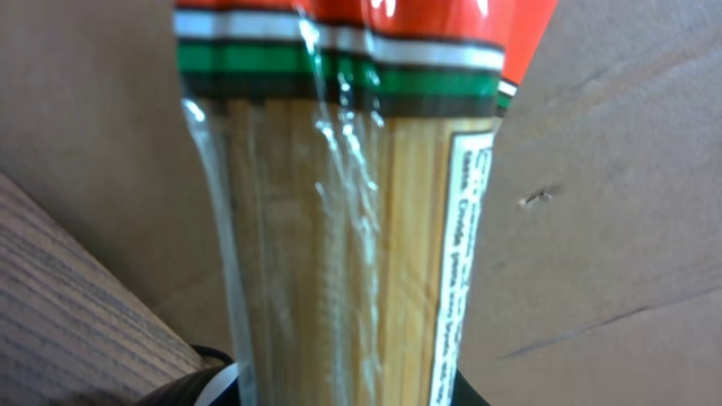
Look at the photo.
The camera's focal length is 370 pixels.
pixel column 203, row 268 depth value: 22.0 centimeters.
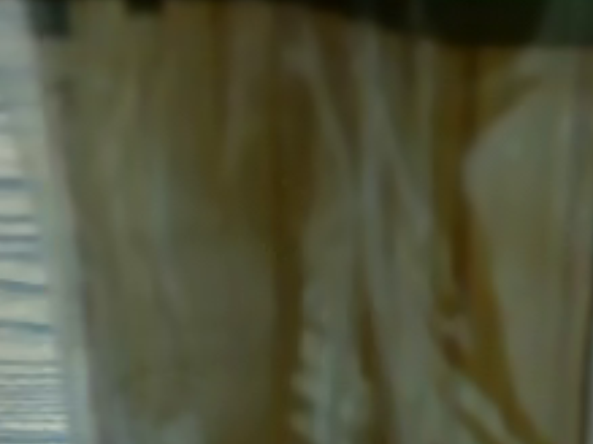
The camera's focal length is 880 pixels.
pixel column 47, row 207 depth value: 15.3 centimeters.
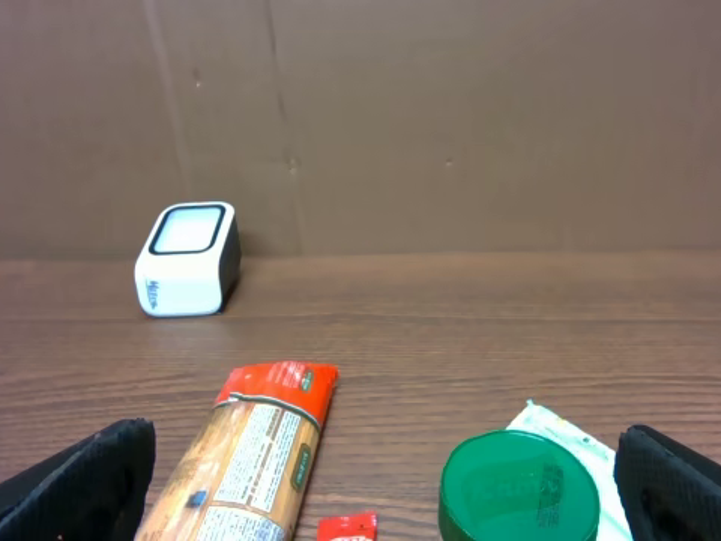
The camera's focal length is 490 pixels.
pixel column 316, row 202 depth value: 63.1 centimeters.
